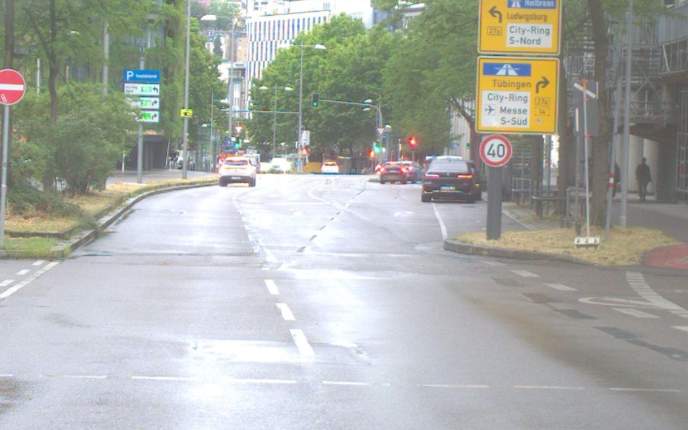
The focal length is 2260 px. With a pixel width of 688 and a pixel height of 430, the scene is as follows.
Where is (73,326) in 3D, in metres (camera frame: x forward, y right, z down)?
(22.01, -2.64, 1.08)

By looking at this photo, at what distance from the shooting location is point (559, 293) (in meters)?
30.0

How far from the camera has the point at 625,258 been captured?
124 feet

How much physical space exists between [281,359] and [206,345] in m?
1.23

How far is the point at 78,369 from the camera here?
56.9 ft

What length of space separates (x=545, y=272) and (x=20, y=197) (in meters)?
16.8

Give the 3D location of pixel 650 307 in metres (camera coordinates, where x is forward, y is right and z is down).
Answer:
(27.65, 3.71, 1.12)

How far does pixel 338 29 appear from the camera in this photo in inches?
1657

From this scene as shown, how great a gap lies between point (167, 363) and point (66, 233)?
24.3 m

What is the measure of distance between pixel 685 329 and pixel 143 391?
9837 millimetres

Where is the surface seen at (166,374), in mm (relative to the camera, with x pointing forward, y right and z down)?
(16989, -1334, 1196)

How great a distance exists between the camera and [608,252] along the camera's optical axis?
1519 inches

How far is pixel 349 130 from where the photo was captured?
42058mm

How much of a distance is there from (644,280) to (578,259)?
4921 millimetres

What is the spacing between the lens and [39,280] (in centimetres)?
3049

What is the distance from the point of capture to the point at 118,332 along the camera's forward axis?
69.6 ft

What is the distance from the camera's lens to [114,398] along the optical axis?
15474 mm
